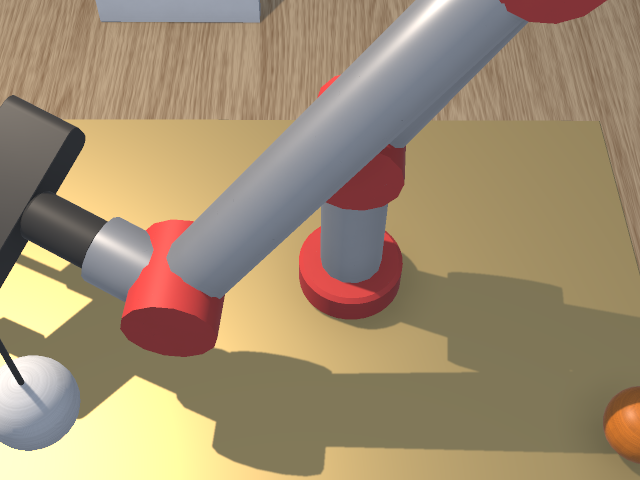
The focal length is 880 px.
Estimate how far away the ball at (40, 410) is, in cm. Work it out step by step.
Physical size ≈ 5.4 cm
Edges: (40, 356), (40, 448)
Size in the image = 448 - 356 = 92 px
Distance from the camera = focal length × physical size / size in the image = 880 × 5.4 / 92 = 51.7 cm
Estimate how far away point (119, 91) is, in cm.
191.1
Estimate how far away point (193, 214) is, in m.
0.898
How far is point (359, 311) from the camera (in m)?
0.811
